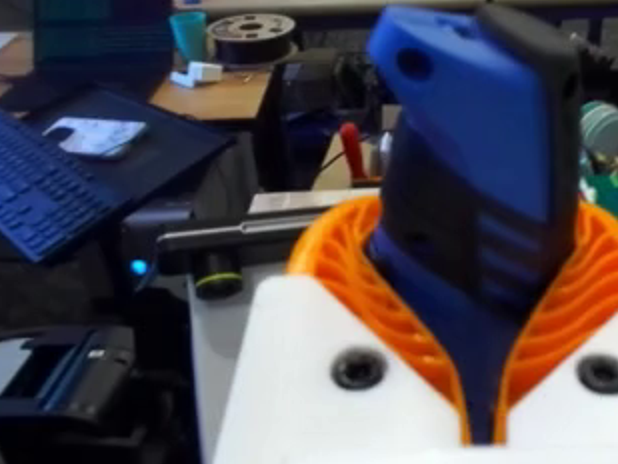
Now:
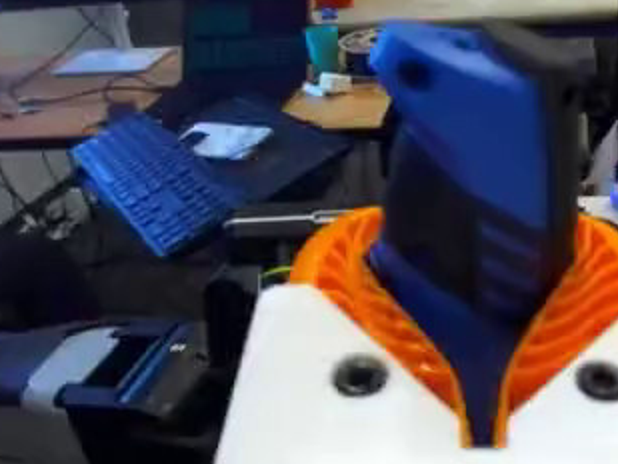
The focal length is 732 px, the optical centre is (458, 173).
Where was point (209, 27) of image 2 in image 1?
[62, 12]
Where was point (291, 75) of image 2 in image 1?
[156, 63]
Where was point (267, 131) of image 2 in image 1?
[140, 125]
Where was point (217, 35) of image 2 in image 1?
[72, 21]
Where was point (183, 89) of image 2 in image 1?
[35, 79]
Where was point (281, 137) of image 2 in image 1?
[155, 131]
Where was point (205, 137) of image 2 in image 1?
[71, 132]
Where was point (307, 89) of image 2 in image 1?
[175, 78]
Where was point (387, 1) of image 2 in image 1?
out of view
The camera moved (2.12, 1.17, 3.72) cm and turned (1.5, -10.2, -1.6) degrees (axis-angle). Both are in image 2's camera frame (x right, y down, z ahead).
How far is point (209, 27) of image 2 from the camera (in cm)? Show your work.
Match in image 1: (62, 12)
Lens distortion: small
With the camera's turn undone = (62, 12) rotated by (-1.5, 10.2, 1.6) degrees = (223, 35)
Shift in x = 223 - 209 = 14 px
Pixels from centre = 223 - 458 = -235 px
Depth = (focal length * move right - pixels from centre * move ahead) / shift = (732 * 2.12 - (-235) * 3.72) / 14 = (1551.84 - (-874.2)) / 14 = 2426.04 / 14 = 173.3 cm
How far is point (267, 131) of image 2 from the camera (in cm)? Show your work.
Match in image 1: (140, 125)
Lens distortion: small
With the camera's turn undone = (140, 125) rotated by (-1.5, 10.2, 1.6) degrees = (287, 140)
Shift in x = 287 - 267 = 20 px
Pixels from centre = 287 - 458 = -171 px
Depth = (focal length * move right - pixels from centre * move ahead) / shift = (732 * 2.12 - (-171) * 3.72) / 20 = (1551.84 - (-636.12)) / 20 = 2187.96 / 20 = 109.4 cm
